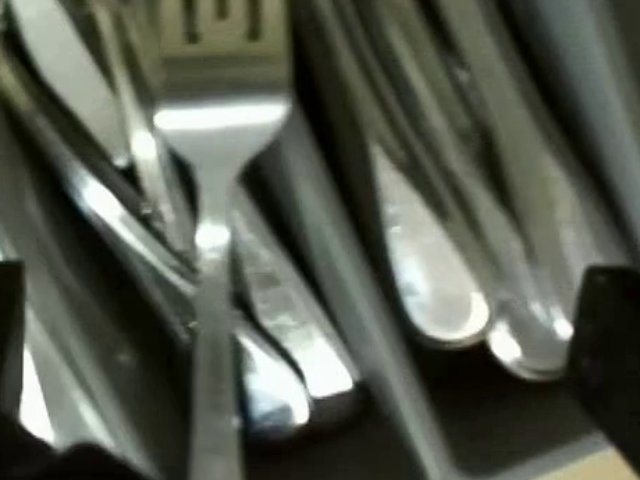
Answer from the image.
Question: how much farther is point 546,370 compared to the fork seen at 224,92
(a) 5.4 cm (b) 9.0 cm
Answer: a

Question: Between point 352,386 and point 426,96, what's closest to the camera?
(a) point 426,96 (b) point 352,386
Answer: a

Question: does point 116,348 sit further than 10 cm away from the lens
(a) No (b) Yes
Answer: b

Question: Distance of point 630,109 from the lens?
(a) 22.6 cm (b) 45.6 cm
Answer: a

Question: How much distance separates the camera from point 201,341?
(a) 40.2 cm (b) 22.7 cm
Answer: b

Question: What's the depth to point 342,124?
(a) 5.1 cm (b) 22.8 cm (c) 2.4 cm (d) 10.8 cm
Answer: b

